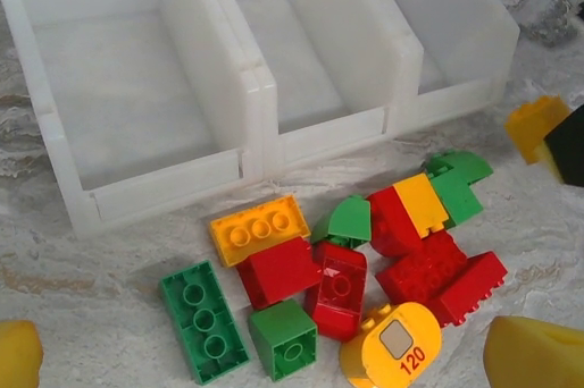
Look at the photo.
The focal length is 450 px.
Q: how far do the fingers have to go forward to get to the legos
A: 16.8 cm
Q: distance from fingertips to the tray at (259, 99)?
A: 19.0 cm
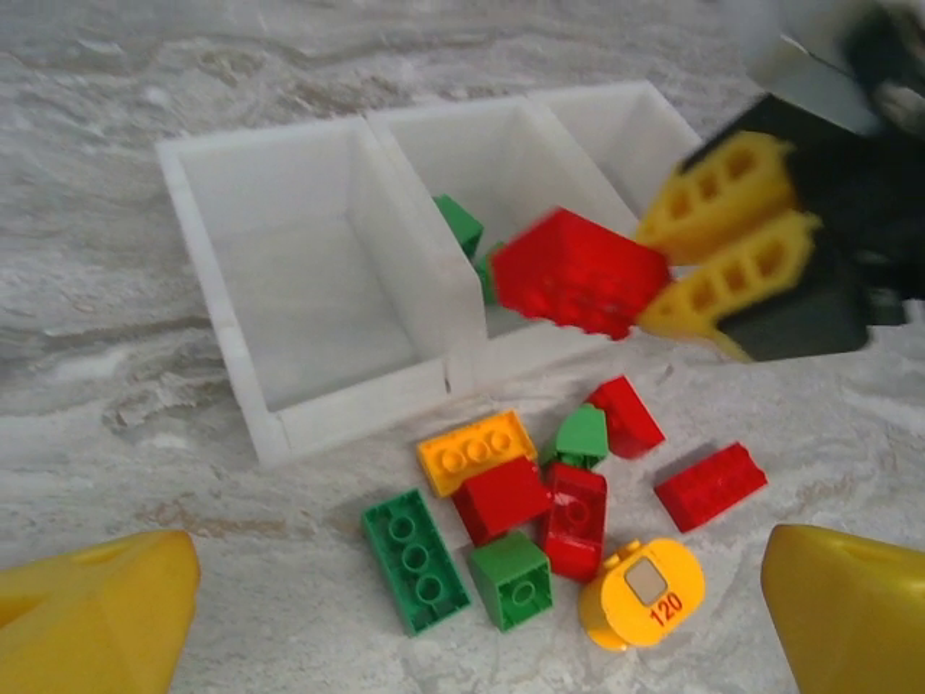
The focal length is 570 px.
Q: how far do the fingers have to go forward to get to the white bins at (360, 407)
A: 18.1 cm
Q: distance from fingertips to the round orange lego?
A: 22.8 cm
